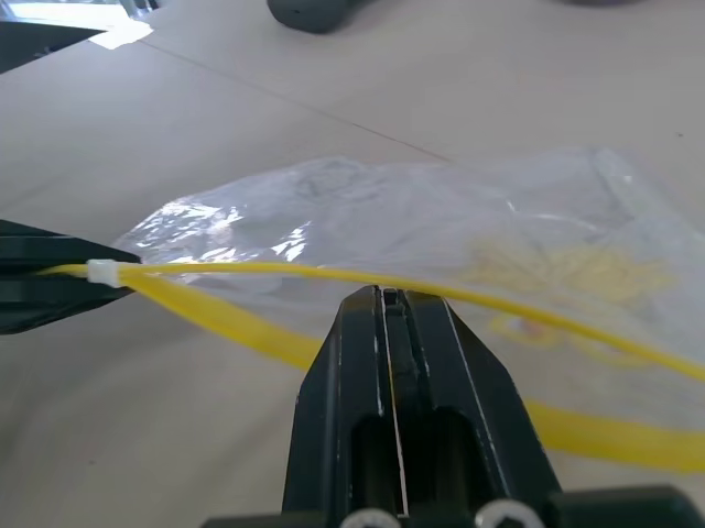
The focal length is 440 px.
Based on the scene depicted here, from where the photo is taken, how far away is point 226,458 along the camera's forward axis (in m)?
0.148

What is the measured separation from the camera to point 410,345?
7.1 centimetres

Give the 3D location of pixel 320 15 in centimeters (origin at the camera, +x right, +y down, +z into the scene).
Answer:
(-2.3, -21.6, 37.7)

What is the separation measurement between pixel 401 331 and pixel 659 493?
0.040 meters

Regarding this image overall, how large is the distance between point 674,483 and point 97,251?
0.564 feet

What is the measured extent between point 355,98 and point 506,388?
26.1 cm

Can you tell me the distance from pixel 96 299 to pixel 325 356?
92mm

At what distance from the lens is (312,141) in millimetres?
258

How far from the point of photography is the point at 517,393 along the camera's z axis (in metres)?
0.064

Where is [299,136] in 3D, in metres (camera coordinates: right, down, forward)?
(-0.029, -0.077, 0.265)

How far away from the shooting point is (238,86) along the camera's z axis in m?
0.327

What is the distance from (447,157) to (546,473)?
195 millimetres

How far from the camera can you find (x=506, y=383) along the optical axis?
0.211ft

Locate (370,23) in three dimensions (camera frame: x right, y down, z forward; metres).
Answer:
(0.021, -0.203, 0.367)

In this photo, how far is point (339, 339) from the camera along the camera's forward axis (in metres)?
0.072

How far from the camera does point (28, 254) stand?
0.124 metres

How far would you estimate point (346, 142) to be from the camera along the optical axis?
0.831 ft

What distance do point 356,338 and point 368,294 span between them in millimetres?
15
